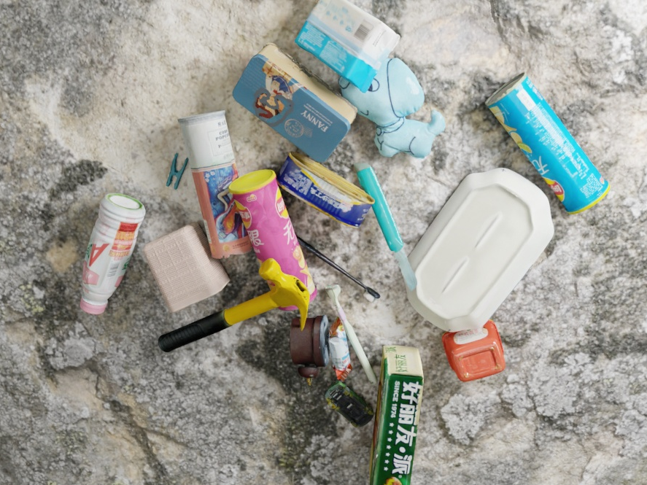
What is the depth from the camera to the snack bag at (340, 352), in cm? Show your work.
Edges: (334, 320), (343, 380)
Physical size parallel to the image plane ≈ 9.9 cm
Size in the image = √((343 − 334)² + (380 − 320)²) = 61 px
Focal length ≈ 670 px
Distance from the camera = focal length × physical size ÷ size in the image = 670 × 9.9 ÷ 61 = 108.7 cm
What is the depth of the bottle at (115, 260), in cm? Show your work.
Edges: (127, 195), (91, 314)
Physical size parallel to the image plane ≈ 19.7 cm
Size in the image = √((127 − 91)² + (314 − 195)²) = 124 px
Distance from the camera = focal length × physical size ÷ size in the image = 670 × 19.7 ÷ 124 = 106.4 cm
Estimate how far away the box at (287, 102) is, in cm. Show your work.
Edges: (245, 66), (342, 139)
Physical size parallel to the image plane ≈ 17.5 cm
Size in the image = √((342 − 245)² + (139 − 66)²) = 121 px
Distance from the camera = focal length × physical size ÷ size in the image = 670 × 17.5 ÷ 121 = 96.9 cm
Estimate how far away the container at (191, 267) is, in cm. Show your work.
Edges: (170, 232), (202, 300)
Physical size parallel to the image plane ≈ 11.7 cm
Size in the image = √((202 − 170)² + (300 − 232)²) = 75 px
Distance from the camera = focal length × physical size ÷ size in the image = 670 × 11.7 ÷ 75 = 104.5 cm
